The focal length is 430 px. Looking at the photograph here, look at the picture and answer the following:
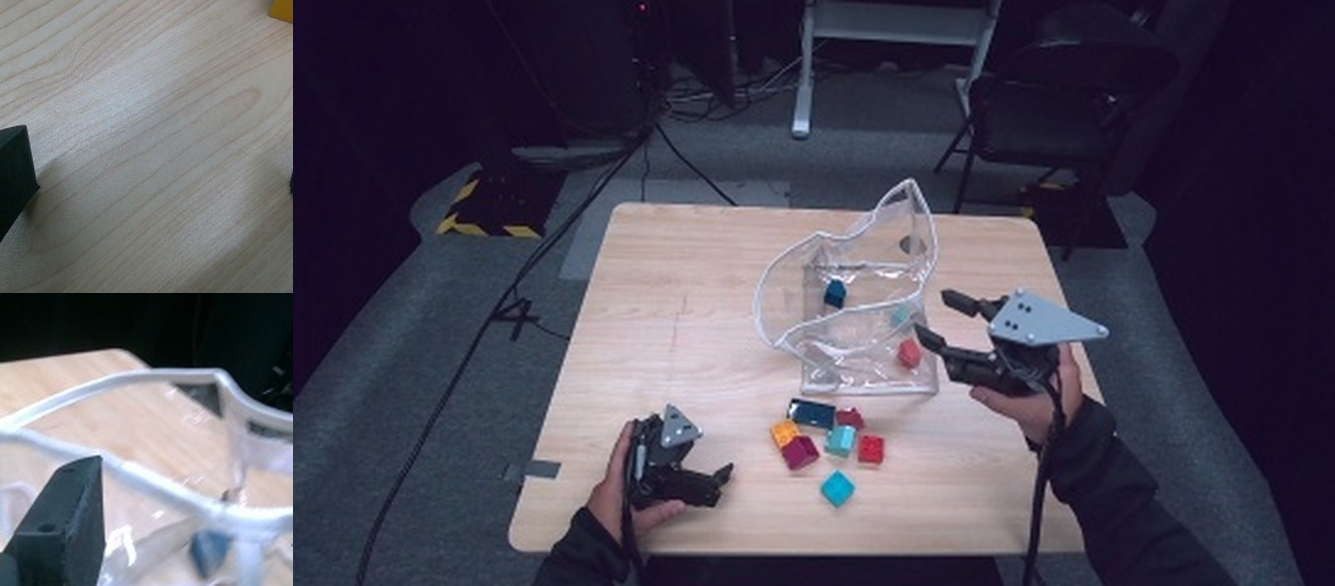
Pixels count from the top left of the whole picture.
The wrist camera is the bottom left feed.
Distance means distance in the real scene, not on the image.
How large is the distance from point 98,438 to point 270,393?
1.544 metres

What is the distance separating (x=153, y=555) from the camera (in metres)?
0.386

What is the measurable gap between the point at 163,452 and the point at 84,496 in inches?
17.44

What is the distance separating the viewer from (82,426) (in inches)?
20.88

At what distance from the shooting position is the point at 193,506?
6.69 inches

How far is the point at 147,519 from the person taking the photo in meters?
0.420

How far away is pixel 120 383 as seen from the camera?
0.328 m

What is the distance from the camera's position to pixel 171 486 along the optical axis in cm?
18.0

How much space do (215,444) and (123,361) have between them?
0.759 ft

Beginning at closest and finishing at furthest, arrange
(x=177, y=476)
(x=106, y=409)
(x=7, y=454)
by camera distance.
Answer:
(x=7, y=454), (x=177, y=476), (x=106, y=409)

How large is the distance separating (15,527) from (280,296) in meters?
1.450

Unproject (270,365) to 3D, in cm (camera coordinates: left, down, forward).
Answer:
(-47.5, -28.2, 163.7)

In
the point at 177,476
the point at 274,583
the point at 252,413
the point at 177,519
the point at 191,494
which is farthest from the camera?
the point at 177,476

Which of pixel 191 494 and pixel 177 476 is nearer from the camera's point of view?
pixel 191 494

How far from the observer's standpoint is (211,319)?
64.83 inches

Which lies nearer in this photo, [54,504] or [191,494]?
[54,504]

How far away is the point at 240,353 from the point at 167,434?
118.0 cm

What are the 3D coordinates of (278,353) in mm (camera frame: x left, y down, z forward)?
(-502, -325, 1626)

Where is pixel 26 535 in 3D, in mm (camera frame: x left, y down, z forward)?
(19, 16, 70)

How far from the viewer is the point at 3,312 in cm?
141.8

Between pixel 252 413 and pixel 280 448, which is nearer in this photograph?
pixel 252 413

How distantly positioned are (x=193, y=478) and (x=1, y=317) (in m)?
1.152

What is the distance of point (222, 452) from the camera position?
55.5 cm
